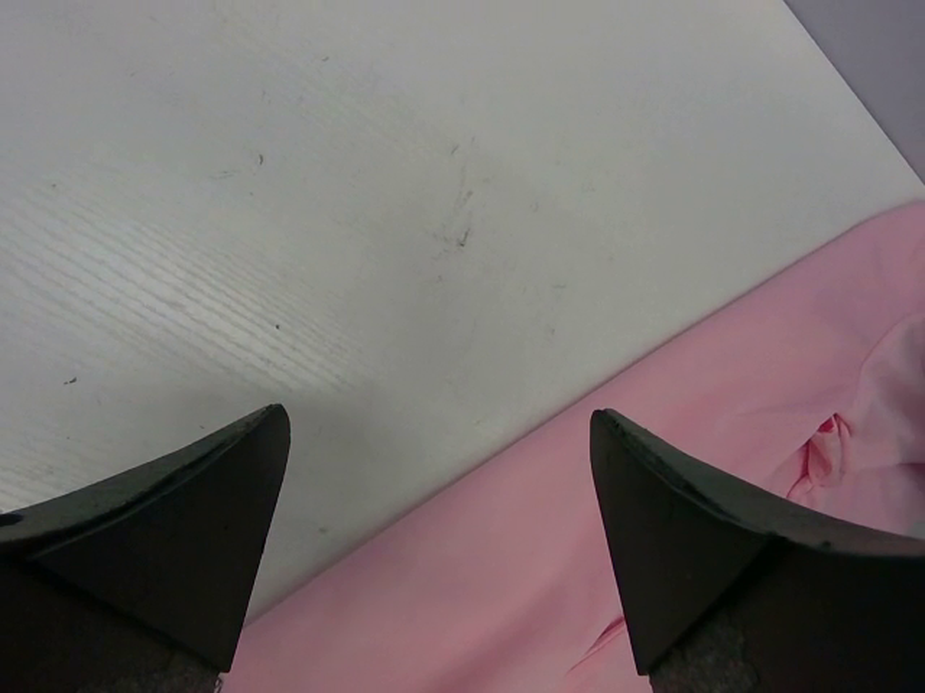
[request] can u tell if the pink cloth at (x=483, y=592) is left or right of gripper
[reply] right
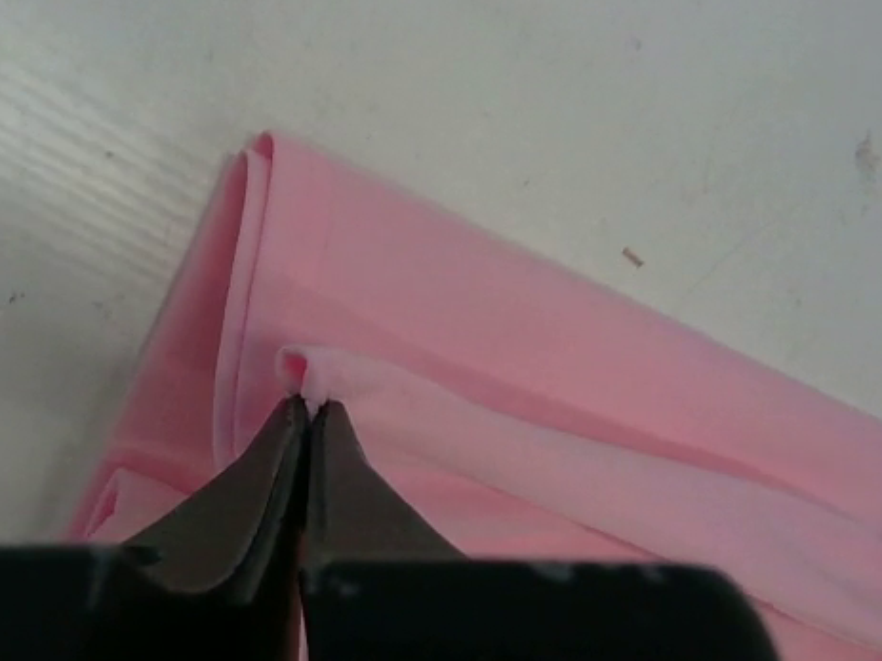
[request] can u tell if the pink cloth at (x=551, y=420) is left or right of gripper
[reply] right
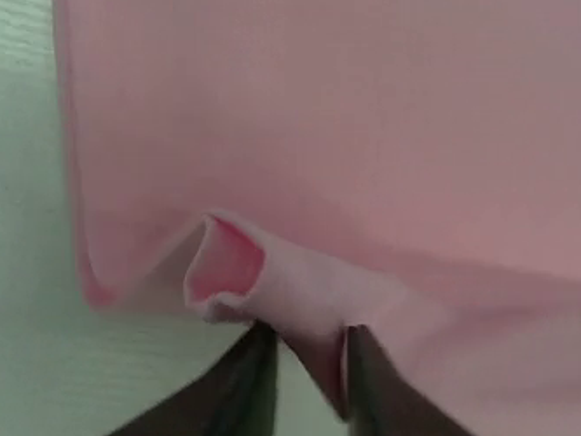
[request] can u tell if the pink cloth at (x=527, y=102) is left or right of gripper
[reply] right
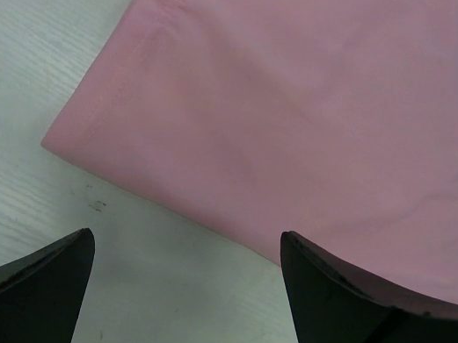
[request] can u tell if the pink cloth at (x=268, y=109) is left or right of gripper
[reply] right
